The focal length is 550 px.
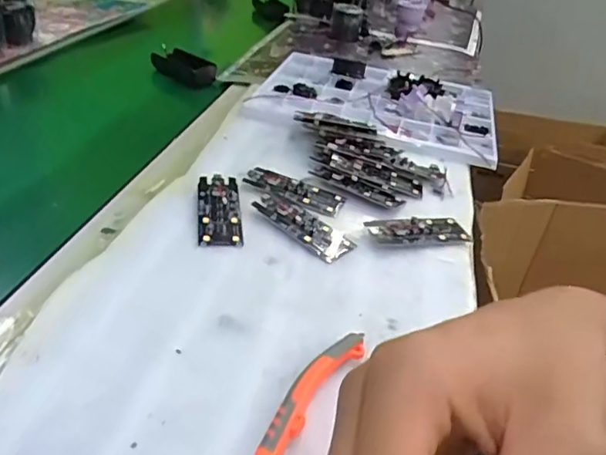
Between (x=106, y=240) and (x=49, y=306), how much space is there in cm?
10.0

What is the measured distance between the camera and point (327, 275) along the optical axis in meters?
0.45

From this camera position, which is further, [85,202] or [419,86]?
[85,202]

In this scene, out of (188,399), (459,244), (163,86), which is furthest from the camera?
(163,86)

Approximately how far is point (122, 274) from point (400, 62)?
0.74 m

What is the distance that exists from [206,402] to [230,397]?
0.050ft

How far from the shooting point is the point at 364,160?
23.73 inches

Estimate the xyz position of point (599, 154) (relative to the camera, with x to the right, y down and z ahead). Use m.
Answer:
(0.863, -0.212, 1.591)

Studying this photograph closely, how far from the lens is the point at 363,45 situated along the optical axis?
106.4 centimetres

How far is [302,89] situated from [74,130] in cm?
59.0

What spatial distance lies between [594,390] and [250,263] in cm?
31.5

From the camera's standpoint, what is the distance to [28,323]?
36.4 cm

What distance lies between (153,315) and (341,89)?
1.684ft

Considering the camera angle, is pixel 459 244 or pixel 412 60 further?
pixel 412 60

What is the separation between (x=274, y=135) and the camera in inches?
26.09

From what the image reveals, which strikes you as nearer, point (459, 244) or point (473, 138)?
point (459, 244)

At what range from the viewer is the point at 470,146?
0.70 metres

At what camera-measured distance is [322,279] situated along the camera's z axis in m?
0.45

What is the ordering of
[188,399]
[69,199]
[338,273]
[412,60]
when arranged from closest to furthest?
[188,399] < [338,273] < [412,60] < [69,199]

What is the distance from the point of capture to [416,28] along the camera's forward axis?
1.22 metres

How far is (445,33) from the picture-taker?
1343 mm

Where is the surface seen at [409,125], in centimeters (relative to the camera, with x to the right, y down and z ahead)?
(14.2, -13.6, 72.5)

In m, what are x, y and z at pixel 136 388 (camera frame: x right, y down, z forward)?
(-0.102, 0.098, 0.333)
